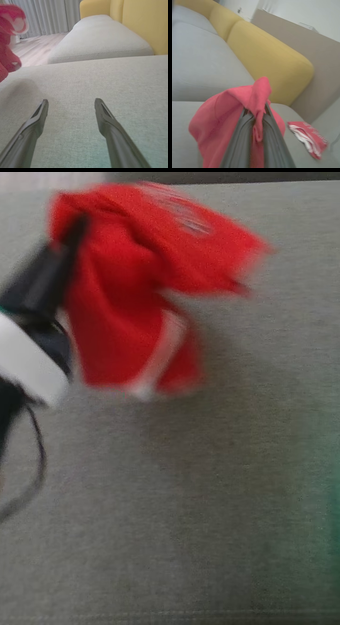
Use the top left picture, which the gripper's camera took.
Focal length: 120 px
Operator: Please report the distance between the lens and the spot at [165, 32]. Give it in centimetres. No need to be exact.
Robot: 55
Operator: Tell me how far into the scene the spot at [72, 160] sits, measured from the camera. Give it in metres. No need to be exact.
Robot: 0.13
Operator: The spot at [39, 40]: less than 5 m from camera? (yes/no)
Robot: Yes.
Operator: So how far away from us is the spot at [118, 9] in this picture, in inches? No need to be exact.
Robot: 60
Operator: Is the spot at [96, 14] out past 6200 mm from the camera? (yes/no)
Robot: No.
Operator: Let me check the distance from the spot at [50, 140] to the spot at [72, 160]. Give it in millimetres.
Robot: 42
